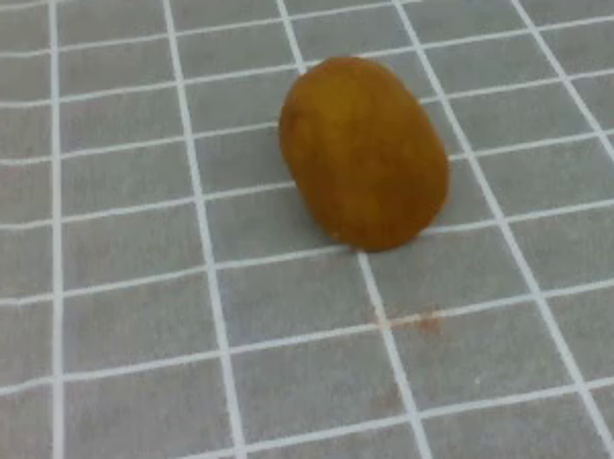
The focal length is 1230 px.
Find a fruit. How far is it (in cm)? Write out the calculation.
Position in the image: (364, 151)
Edges: (296, 187), (429, 120)
Size in pixels = sqrt((429 - 296)**2 + (187 - 120)**2) = 149 px
Physical size ~ 5.0 cm
Depth = focal length * physical size / size in pixels = 1230 * 5.0 / 149 = 41.3 cm
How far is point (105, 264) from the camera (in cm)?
41.1
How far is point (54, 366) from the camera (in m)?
0.374
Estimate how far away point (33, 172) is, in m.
0.444
